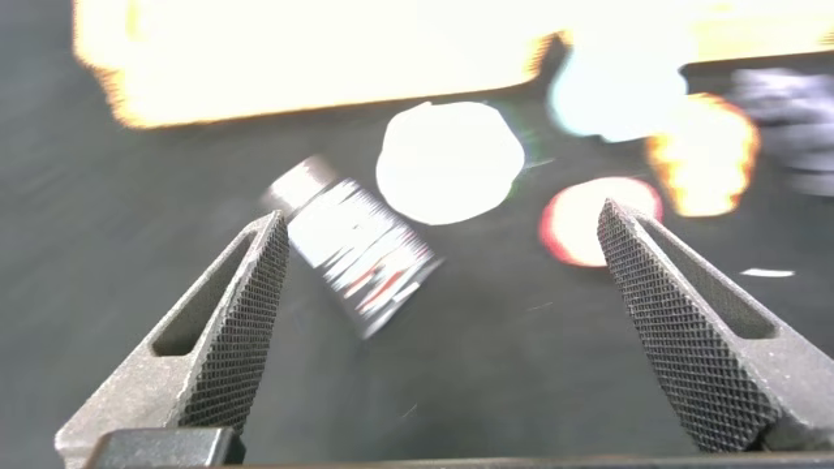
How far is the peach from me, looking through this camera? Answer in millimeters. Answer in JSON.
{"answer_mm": 325}
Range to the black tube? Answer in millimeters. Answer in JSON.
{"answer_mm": 333}
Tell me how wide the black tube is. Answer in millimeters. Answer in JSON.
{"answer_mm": 78}
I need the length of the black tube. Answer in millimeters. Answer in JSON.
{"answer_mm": 147}
